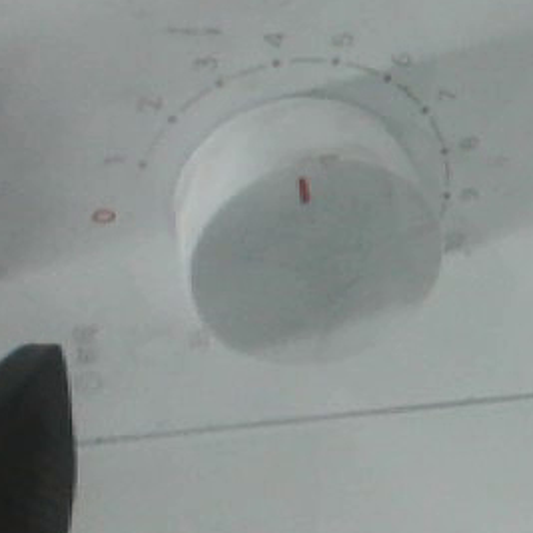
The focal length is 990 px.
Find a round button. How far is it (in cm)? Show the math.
Pixel: (308, 216)
Edge pixels: (191, 294), (407, 159)
Size in the image = √((407 − 191)² + (294 − 159)²) = 255 px
True size ≈ 3.5 cm
Depth = focal length × true size / size in the image = 990 × 3.5 / 255 = 13.6 cm
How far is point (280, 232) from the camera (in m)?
0.133
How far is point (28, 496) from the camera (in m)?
0.107
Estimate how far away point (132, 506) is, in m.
0.180
